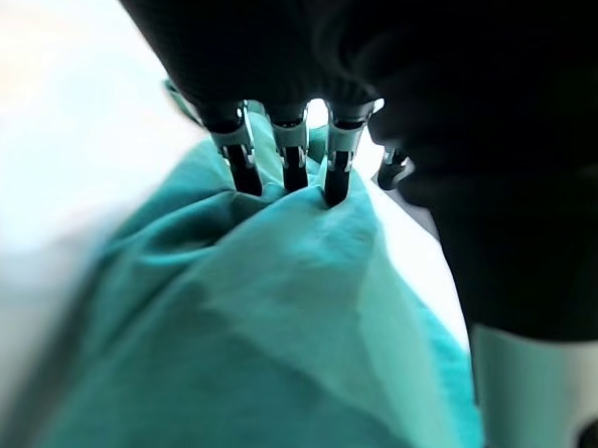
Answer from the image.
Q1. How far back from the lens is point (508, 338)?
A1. 2.2 inches

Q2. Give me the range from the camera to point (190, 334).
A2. 3.3 inches

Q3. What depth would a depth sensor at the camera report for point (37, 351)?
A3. 3.9 inches

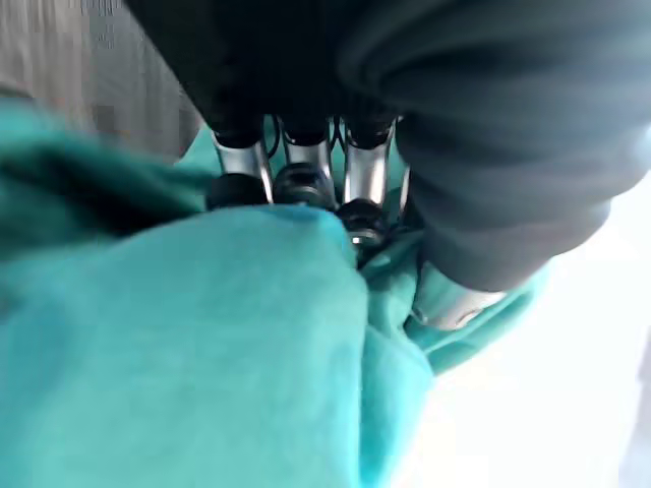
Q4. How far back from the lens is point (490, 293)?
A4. 3.4 inches

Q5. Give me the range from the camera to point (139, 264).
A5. 2.4 inches

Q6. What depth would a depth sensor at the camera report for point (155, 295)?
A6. 2.3 inches

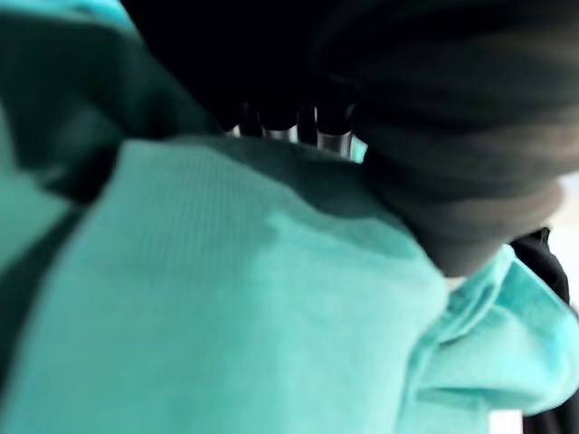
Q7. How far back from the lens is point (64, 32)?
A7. 2.9 inches

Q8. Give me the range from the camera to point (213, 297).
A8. 2.2 inches

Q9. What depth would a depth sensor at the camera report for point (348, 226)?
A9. 3.0 inches

